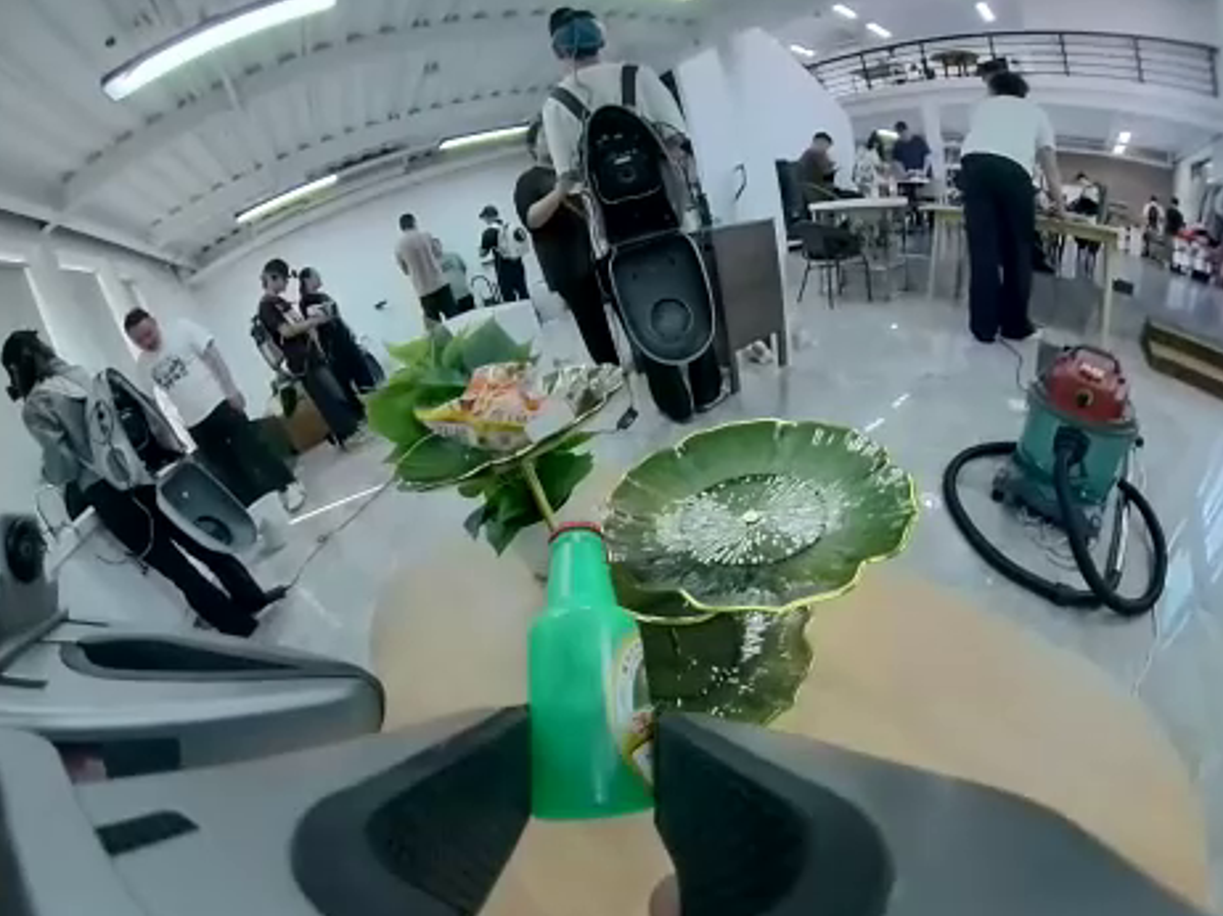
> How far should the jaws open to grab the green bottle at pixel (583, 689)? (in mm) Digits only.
33
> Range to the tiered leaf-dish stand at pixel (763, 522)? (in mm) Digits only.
262
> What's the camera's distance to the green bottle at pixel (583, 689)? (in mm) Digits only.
102
